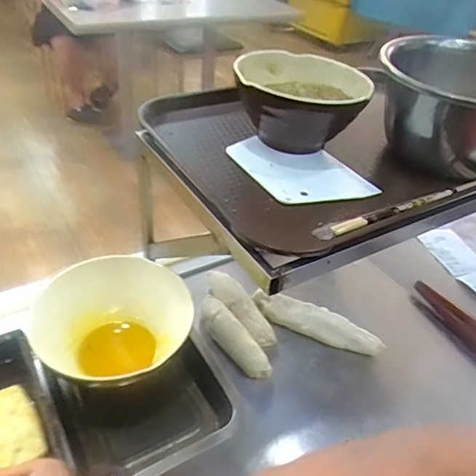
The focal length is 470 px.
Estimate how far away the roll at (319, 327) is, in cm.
64.6
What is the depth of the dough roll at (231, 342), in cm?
61.5
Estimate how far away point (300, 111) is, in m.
0.481
